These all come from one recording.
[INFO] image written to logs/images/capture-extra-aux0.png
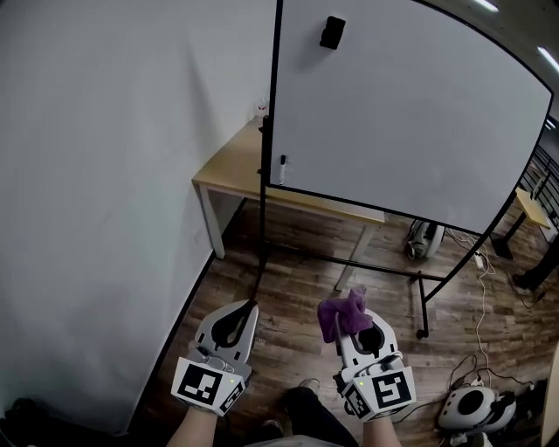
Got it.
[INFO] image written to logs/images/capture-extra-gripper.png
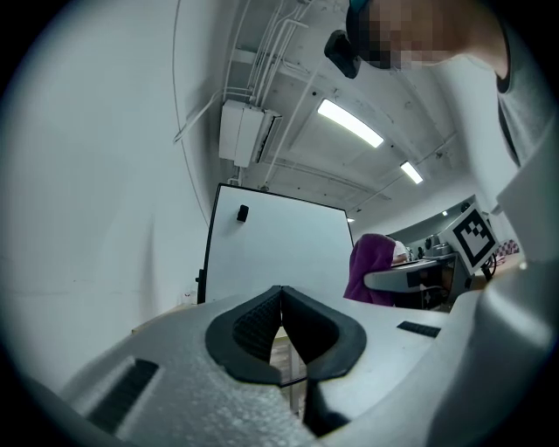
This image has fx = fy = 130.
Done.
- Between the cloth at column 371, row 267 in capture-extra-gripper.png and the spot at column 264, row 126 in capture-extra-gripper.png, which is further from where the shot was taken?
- The spot at column 264, row 126 in capture-extra-gripper.png.
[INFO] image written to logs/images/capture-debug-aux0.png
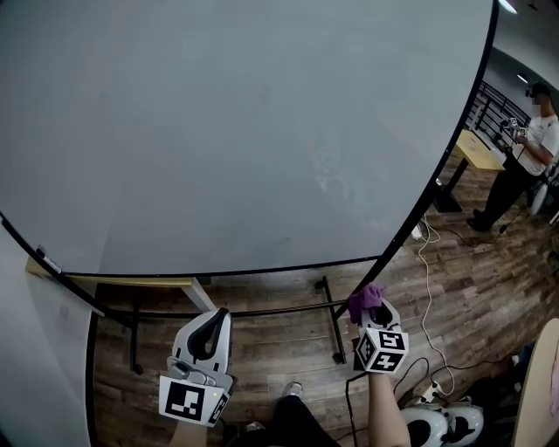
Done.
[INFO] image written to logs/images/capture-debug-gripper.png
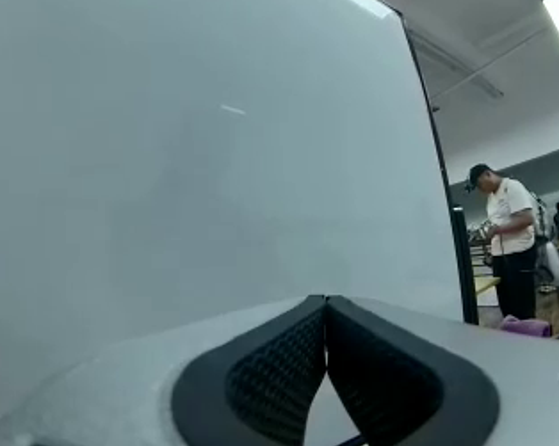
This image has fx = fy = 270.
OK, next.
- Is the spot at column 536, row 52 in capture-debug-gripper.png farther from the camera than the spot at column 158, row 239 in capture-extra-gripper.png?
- Yes.
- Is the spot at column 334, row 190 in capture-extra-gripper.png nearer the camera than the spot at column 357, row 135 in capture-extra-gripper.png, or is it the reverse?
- The spot at column 357, row 135 in capture-extra-gripper.png.
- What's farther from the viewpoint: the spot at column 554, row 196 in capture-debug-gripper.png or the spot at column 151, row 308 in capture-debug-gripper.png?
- The spot at column 554, row 196 in capture-debug-gripper.png.
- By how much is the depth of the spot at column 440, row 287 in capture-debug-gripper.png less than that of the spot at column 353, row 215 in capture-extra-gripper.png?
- 4.80 metres.
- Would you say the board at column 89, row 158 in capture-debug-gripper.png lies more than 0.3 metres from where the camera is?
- No.
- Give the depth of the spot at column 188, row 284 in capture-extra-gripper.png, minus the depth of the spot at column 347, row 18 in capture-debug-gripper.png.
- 1.05 metres.
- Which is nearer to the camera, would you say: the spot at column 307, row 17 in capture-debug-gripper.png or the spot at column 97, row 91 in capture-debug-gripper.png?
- The spot at column 97, row 91 in capture-debug-gripper.png.
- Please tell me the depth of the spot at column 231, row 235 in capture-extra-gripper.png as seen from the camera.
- About 0.74 metres.
